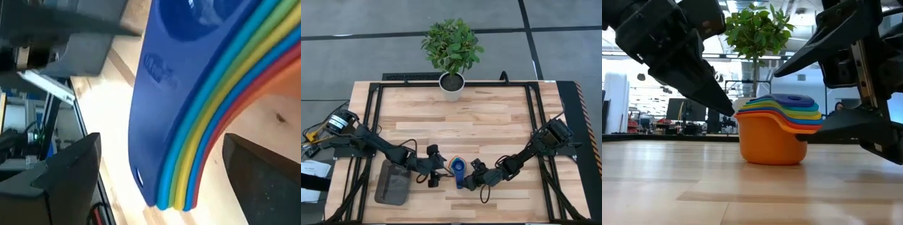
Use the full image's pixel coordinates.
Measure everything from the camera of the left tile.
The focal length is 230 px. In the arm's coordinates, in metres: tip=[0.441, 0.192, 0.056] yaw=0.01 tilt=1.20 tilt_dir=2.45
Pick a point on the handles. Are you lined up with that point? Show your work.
Handles: pixel (196, 131)
Spot straight below the gripper: (165, 143)
Gap right in the image ≈ 0.030 m
Gap up in the image ≈ 0.001 m
Image right, in the arm's axes = (cos(yaw), sin(yaw)) = (cos(0.01), sin(0.01)) = (1.000, 0.010)
Image up, in the arm's axes = (-sin(yaw), cos(yaw)) = (-0.010, 1.000)
Move = gap right × image right + gap up × image up = 0.030 × (1.000, 0.010) + 0.001 × (-0.010, 1.000) = (0.030, 0.001) m
New position = tip + move = (0.441, 0.192) + (0.030, 0.001) = (0.471, 0.193) m
Length of the move = √(0.030² + 0.001²) = 0.030 m
Lined up (within 0.02 m)? 0.030 ≥ 0.02, so no
